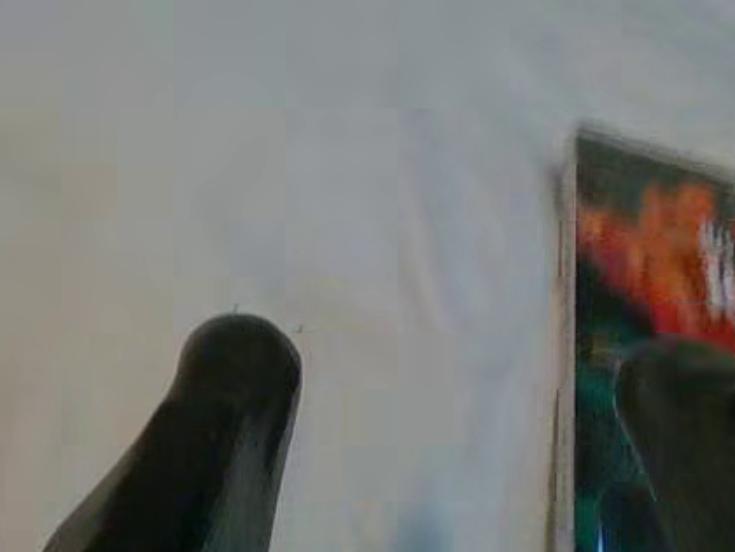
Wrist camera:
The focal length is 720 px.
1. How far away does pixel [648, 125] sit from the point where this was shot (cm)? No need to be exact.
Around 32 cm.
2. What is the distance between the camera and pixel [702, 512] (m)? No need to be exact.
0.08 m from the camera.
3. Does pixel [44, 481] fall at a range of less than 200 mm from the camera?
yep
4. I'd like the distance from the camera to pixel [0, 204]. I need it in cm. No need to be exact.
Estimated at 20 cm.
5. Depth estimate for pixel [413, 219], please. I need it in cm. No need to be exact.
I'd say 24 cm.
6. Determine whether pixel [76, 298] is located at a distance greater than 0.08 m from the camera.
yep
